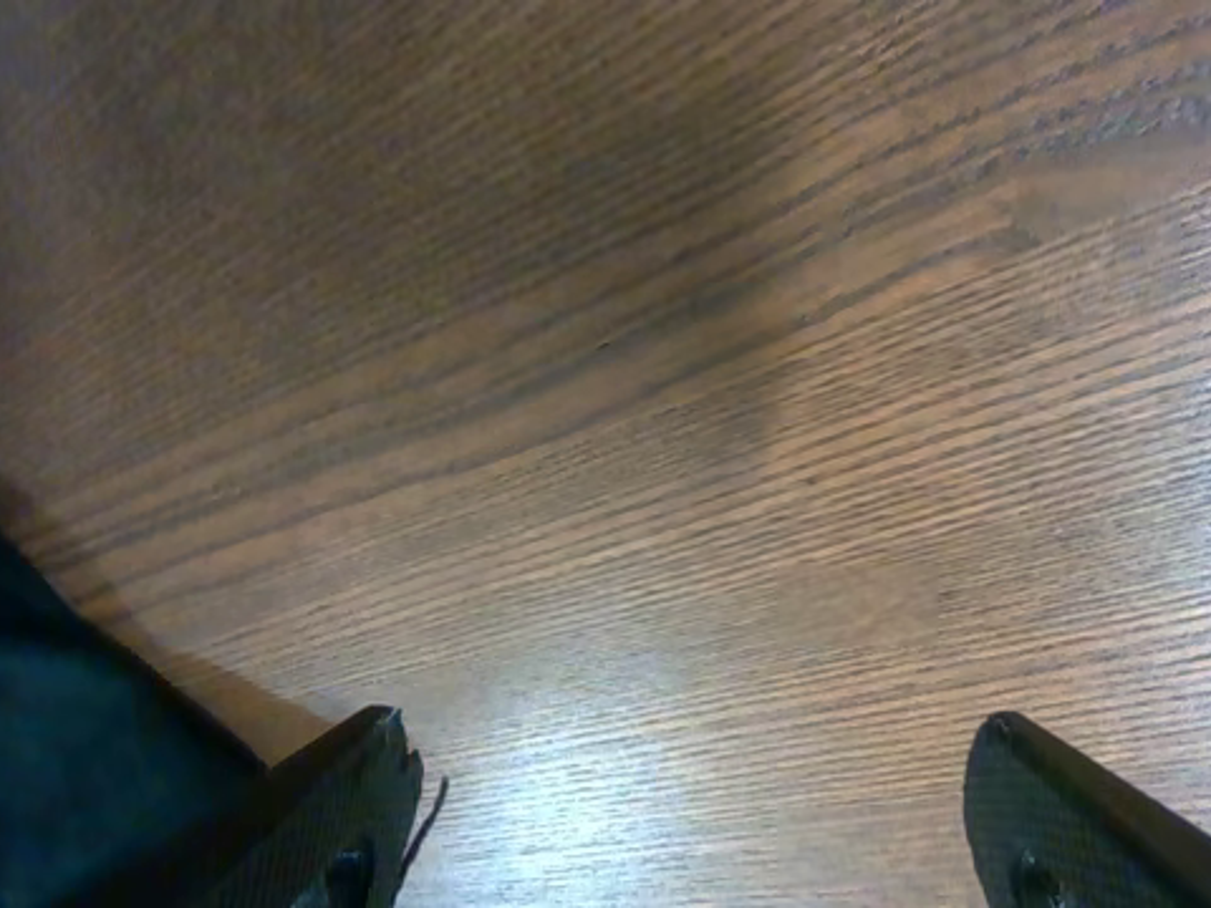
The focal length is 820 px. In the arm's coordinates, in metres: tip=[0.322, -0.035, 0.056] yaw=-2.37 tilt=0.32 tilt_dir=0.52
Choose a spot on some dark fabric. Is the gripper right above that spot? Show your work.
Dark fabric: at (59, 760)
Where the gripper would land: (797, 523)
Offset right in the picture ~ -0.198 m
Offset up in the picture ~ -0.093 m
Picture right, in the arm's axes = (cos(yaw), sin(yaw)) = (cos(-2.37), sin(-2.37)) = (-0.717, -0.697)
Picture up, in the arm's axes = (-sin(yaw), cos(yaw)) = (0.697, -0.717)
Move = offset right * picture right + offset up * picture up = -0.198 * (-0.717, -0.697) + (-0.093) * (0.697, -0.717) = (0.077, 0.205) m
Goal = tip + move = (0.322, -0.035) + (0.077, 0.205) = (0.399, 0.170) m
Distance to move = sqrt(0.077**2 + 0.205**2) = 0.219 m
Lined up (within 0.02 m)? 0.219 >= 0.02, so no
